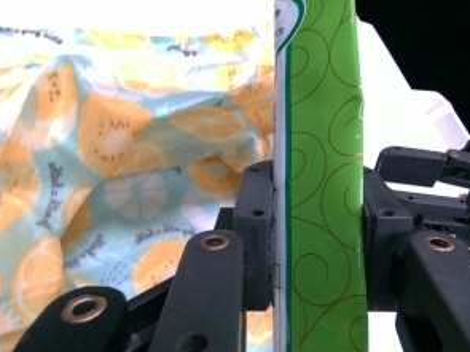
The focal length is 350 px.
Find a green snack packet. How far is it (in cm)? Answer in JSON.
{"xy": [324, 191], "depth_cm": 8.6}
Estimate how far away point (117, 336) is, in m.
0.057
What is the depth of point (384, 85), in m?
0.519
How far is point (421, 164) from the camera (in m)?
0.205
